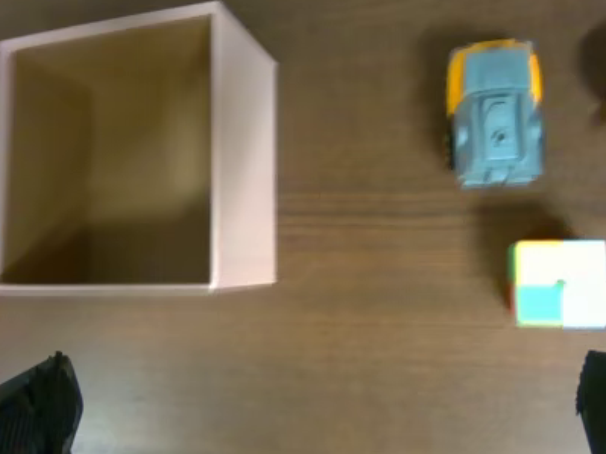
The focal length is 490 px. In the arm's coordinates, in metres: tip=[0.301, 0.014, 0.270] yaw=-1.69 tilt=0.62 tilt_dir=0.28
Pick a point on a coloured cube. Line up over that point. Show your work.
Coloured cube: at (561, 284)
Going straight down, the gripper lands at: (417, 301)
Error right in the picture ~ 0.089 m
Error up in the picture ~ 0.016 m
Picture right, in the arm's axes = (cos(yaw), sin(yaw)) = (cos(-1.69), sin(-1.69)) = (-0.119, -0.993)
Picture up, in the arm's axes = (-sin(yaw), cos(yaw)) = (0.993, -0.119)
Move = error right * picture right + error up * picture up = 0.089 * (-0.119, -0.993) + 0.016 * (0.993, -0.119) = (0.005, -0.090) m
New position = tip + move = (0.301, 0.014) + (0.005, -0.090) = (0.306, -0.076) m
Length of the move = sqrt(0.005**2 + (-0.090)**2) = 0.090 m
Lined up already (within 0.02 m)? 0.090 >= 0.02, so no
